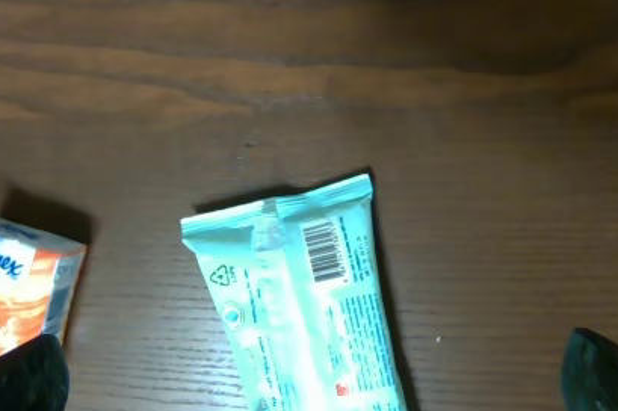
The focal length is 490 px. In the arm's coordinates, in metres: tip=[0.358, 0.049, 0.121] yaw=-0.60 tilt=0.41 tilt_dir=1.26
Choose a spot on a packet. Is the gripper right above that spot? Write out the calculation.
Packet: at (12, 266)
Spot straight below the gripper: (339, 272)
Error right in the picture ≈ -0.142 m
Error up in the picture ≈ 0.000 m
Picture right, in the arm's axes = (cos(yaw), sin(yaw)) = (cos(-0.60), sin(-0.60)) = (0.825, -0.565)
Picture up, in the arm's axes = (-sin(yaw), cos(yaw)) = (0.565, 0.825)
Move = error right × picture right + error up × picture up = -0.142 × (0.825, -0.565) + 0.000 × (0.565, 0.825) = (-0.117, 0.080) m
New position = tip + move = (0.358, 0.049) + (-0.117, 0.080) = (0.241, 0.129) m
Length of the move = √((-0.117)² + 0.080²) = 0.142 m
Lined up (within 0.02 m)? 0.142 ≥ 0.02, so no
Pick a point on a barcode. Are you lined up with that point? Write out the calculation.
Barcode: at (321, 237)
Spot straight below the gripper: (339, 272)
Error right in the picture ≈ -0.008 m
Error up in the picture ≈ 0.014 m
Picture right, in the arm's axes = (cos(yaw), sin(yaw)) = (cos(-0.60), sin(-0.60)) = (0.825, -0.565)
Picture up, in the arm's axes = (-sin(yaw), cos(yaw)) = (0.565, 0.825)
Move = error right × picture right + error up × picture up = -0.008 × (0.825, -0.565) + 0.014 × (0.565, 0.825) = (0.001, 0.016) m
New position = tip + move = (0.358, 0.049) + (0.001, 0.016) = (0.359, 0.065) m
Length of the move = √(0.001² + 0.016²) = 0.016 m
Lined up (within 0.02 m)? 0.016 < 0.02, so yes
